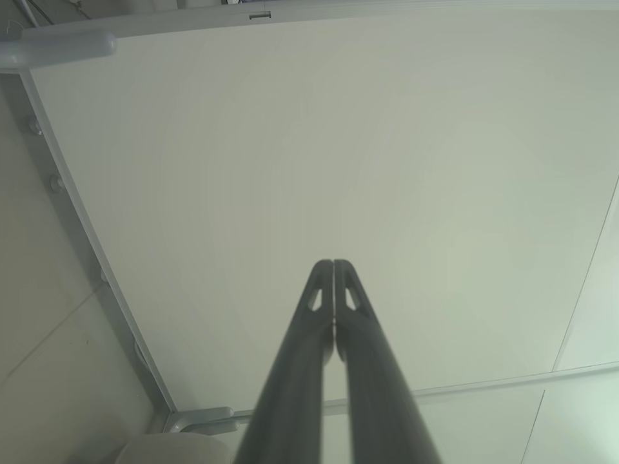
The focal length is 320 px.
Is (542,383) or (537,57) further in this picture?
(542,383)

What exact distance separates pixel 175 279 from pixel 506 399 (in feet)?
3.464

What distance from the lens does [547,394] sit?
917 mm

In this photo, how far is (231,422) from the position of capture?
3.194ft

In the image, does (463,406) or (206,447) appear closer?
(206,447)

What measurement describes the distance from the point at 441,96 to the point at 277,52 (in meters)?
0.315

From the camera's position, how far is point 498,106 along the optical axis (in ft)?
1.964

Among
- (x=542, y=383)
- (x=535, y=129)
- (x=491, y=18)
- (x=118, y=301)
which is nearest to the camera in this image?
(x=491, y=18)

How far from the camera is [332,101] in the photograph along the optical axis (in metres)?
0.600

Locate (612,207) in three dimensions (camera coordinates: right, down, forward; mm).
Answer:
(733, -61, 678)

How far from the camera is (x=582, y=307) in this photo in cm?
79.6

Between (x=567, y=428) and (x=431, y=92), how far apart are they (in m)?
1.270

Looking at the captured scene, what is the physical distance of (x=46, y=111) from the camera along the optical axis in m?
0.612

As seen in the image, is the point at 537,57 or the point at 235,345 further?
the point at 235,345

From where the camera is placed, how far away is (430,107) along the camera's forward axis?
1.977 feet

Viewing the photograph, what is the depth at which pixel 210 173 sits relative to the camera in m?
0.656

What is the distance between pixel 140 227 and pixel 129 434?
582 mm

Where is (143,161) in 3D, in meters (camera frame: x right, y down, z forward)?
(-0.324, -0.138, 0.648)

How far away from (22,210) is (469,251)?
3.116 ft

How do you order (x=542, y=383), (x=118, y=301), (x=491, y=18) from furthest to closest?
1. (x=542, y=383)
2. (x=118, y=301)
3. (x=491, y=18)

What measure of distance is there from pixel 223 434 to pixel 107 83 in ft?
3.307

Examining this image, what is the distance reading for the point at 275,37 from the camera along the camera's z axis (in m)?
0.559

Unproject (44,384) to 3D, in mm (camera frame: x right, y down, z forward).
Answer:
(-515, 297, 618)
